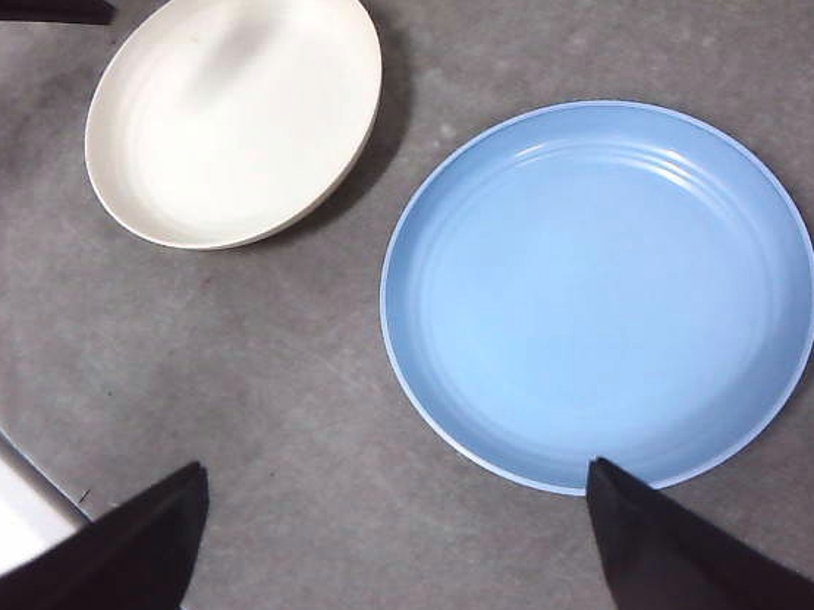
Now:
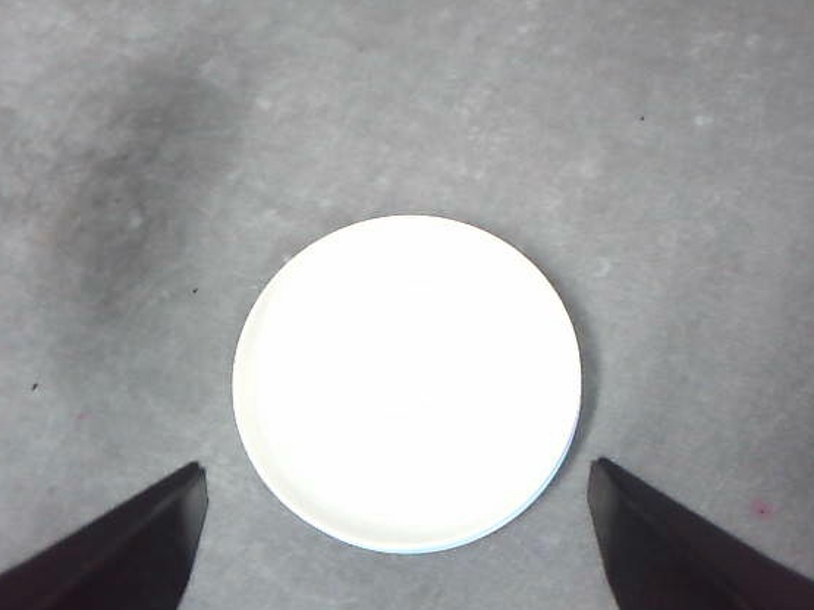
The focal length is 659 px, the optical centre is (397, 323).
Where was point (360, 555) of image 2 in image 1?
[486, 483]
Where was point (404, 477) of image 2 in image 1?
[552, 405]
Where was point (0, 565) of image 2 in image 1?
[115, 419]
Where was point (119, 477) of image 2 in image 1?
[239, 350]
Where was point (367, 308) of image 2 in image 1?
[535, 199]
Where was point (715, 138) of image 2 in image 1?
out of view
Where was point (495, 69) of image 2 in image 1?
out of view
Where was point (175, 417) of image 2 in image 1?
[302, 295]
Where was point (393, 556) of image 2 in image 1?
[526, 493]
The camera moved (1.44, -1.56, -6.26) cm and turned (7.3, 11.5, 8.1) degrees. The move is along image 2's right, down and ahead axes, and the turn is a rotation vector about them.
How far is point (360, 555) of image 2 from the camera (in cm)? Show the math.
Same point in image 1: (486, 483)
Lens distortion: small
Without the rotation = (486, 483) rotated by (-7.3, -11.5, -8.1) degrees = (383, 568)
Shift in x = 383 - 360 = 23 px
Pixels from centre = 383 - 397 = -14 px
Depth = (focal length * move right - pixels from centre * move ahead) / shift = (659 * 1.44 - (-14) * (-6.26)) / 23 = (948.96 - 87.64) / 23 = 861.32 / 23 = 37.4 cm
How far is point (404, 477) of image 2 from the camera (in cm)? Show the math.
Same point in image 1: (552, 405)
Lens distortion: small
Without the rotation = (552, 405) rotated by (-7.3, -11.5, -8.1) degrees = (435, 475)
Shift in x = 435 - 404 = 31 px
Pixels from centre = 435 - 397 = 38 px
Depth = (focal length * move right - pixels from centre * move ahead) / shift = (659 * 1.44 - 38 * (-6.26)) / 31 = (948.96 - (-237.88)) / 31 = 1186.84 / 31 = 38.3 cm
